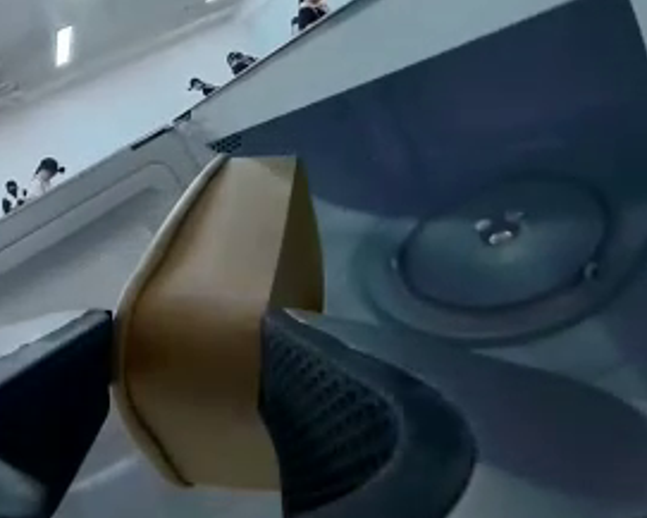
Operator: Find the real distance, not the image one, between point (x=53, y=282) and point (x=168, y=189).
Robot: 0.120 m
Operator: Find the real distance, not the image one, between point (x=242, y=328) and point (x=225, y=328).
Robot: 0.004 m
Operator: Find the real distance, not the image one, between point (x=130, y=416) and point (x=311, y=51).
Robot: 0.164 m
Operator: What's the camera depth reading for point (x=225, y=328)?
Robot: 0.098 m
